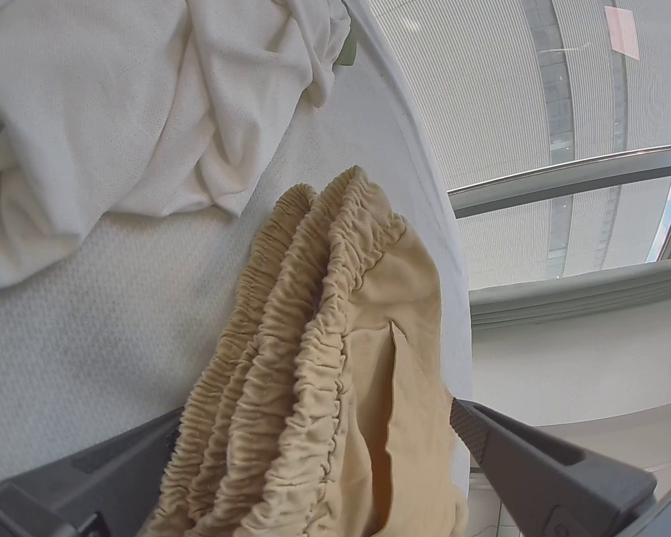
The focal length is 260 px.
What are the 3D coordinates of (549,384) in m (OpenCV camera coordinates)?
(1.492, 0.783, 1.438)

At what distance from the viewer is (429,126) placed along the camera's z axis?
1.107 m

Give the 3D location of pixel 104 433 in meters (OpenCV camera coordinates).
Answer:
(-0.065, 0.047, 0.050)

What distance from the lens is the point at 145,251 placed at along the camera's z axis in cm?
7.3

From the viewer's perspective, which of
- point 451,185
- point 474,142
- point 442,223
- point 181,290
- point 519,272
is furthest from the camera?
point 519,272

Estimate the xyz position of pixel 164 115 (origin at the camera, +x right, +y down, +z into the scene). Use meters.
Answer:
(-0.048, -0.044, 0.060)

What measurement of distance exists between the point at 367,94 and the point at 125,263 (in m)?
0.334

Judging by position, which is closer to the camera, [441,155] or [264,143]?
[264,143]

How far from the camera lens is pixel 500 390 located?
5.258ft

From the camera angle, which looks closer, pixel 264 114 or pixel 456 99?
pixel 264 114

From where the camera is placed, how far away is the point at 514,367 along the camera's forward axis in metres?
1.635

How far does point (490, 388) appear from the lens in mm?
1650

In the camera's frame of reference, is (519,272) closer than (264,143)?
No

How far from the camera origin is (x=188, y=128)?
0.231ft

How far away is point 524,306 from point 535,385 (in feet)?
1.853

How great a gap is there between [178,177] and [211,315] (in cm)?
5.0

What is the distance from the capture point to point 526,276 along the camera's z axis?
1.542 metres

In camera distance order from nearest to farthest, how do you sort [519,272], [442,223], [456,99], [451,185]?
[442,223], [456,99], [451,185], [519,272]

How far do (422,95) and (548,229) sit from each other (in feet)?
3.302

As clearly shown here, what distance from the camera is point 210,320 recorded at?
0.090 metres

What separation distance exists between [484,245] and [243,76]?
1.670 meters

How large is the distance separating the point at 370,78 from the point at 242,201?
34.9cm

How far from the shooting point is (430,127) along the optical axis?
3.645ft
